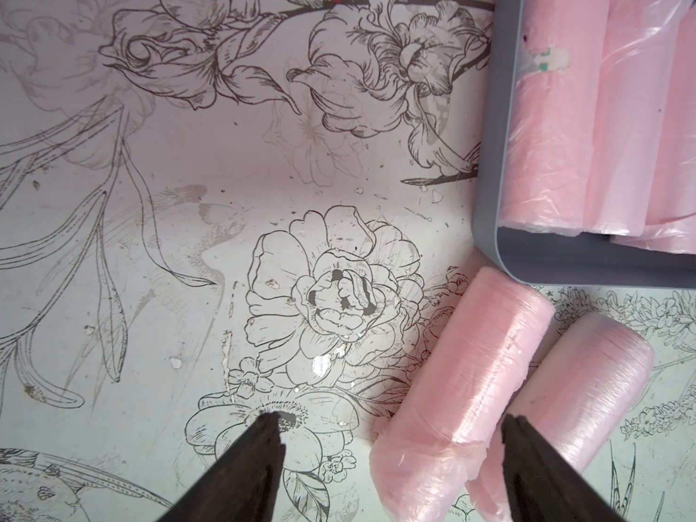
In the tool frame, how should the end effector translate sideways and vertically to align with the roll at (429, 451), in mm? right: 18 millimeters, down: 72 millimeters
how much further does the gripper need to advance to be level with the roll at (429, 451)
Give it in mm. 42 millimeters
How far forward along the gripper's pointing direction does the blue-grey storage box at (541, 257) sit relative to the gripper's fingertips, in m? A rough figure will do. 0.13 meters
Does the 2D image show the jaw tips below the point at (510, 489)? no
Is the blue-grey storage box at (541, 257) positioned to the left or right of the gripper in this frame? right
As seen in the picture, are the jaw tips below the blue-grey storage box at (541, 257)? yes
